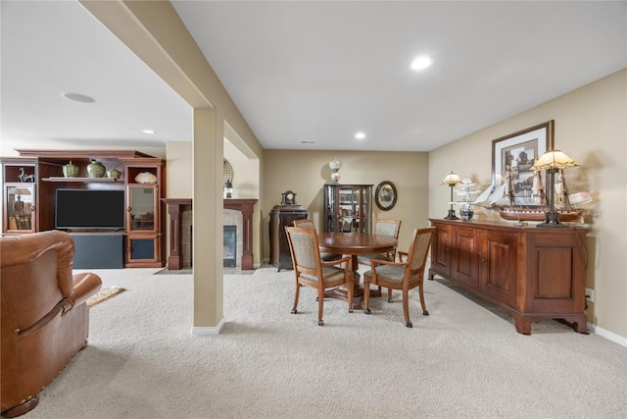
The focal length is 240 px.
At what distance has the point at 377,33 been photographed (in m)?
1.66

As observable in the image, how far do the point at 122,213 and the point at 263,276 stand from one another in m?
3.01

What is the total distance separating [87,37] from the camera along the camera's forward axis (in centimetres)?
173

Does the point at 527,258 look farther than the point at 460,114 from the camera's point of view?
No

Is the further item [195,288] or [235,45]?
[195,288]

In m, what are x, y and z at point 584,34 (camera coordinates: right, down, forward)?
(1.86, -1.20, 1.67)

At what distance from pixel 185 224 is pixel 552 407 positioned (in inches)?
199

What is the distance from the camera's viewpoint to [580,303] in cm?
226

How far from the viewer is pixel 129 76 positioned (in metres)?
2.27

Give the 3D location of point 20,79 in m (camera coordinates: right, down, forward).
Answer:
(-2.77, -1.22, 2.30)

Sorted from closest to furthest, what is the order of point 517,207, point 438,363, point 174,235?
point 438,363 < point 517,207 < point 174,235

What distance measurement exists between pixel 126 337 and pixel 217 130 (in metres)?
2.03

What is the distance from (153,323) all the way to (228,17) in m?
2.73

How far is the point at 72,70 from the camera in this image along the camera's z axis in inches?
84.7

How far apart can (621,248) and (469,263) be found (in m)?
1.18

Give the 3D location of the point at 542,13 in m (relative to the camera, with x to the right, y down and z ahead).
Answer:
(1.40, -1.20, 1.48)

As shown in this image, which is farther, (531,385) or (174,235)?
(174,235)

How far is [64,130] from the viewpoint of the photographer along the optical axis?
12.3 feet

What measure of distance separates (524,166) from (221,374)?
384cm

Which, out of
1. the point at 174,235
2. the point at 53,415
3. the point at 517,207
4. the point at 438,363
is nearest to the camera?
the point at 53,415

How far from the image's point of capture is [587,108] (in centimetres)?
234

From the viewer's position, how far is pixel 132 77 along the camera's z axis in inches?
90.0

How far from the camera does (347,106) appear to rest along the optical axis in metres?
2.92
